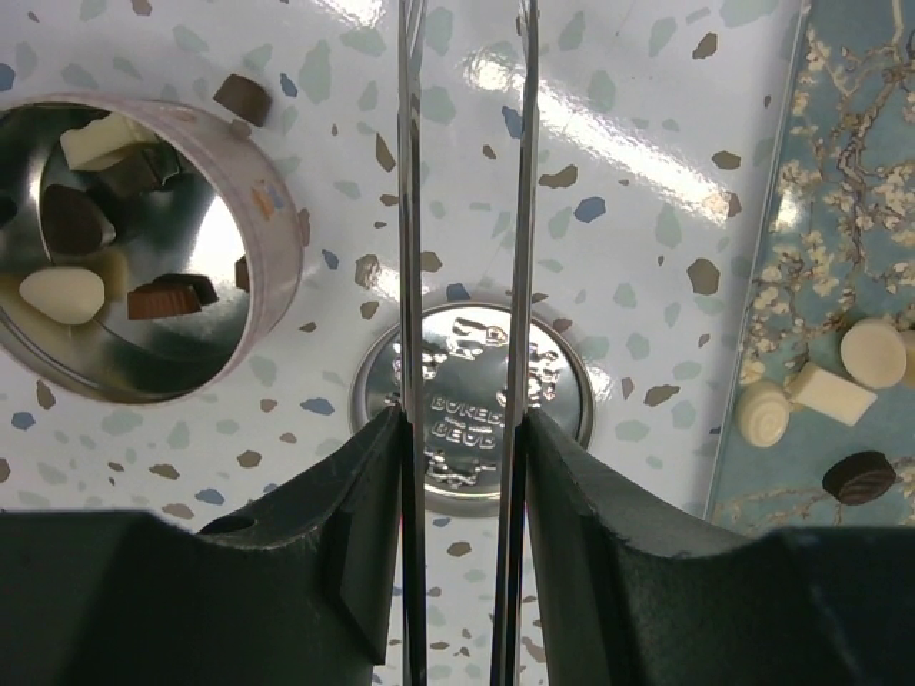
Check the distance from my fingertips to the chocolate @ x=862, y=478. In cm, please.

28.2

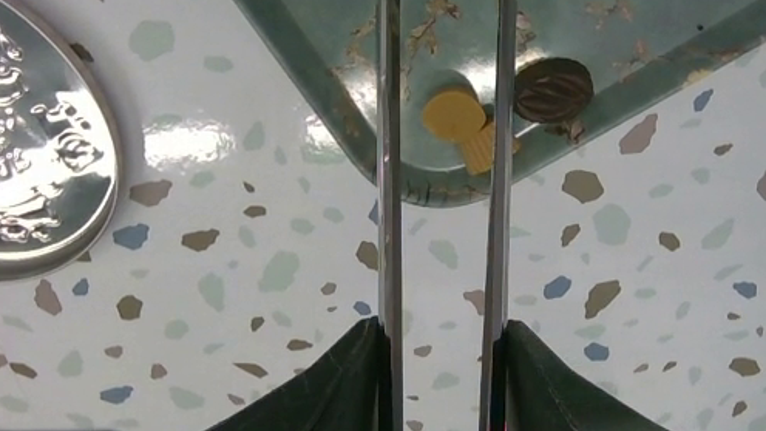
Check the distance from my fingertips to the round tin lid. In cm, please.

22.4

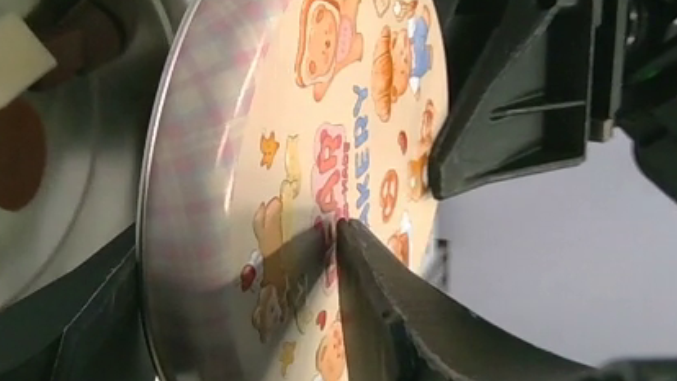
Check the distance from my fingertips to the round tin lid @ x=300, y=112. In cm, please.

3.4

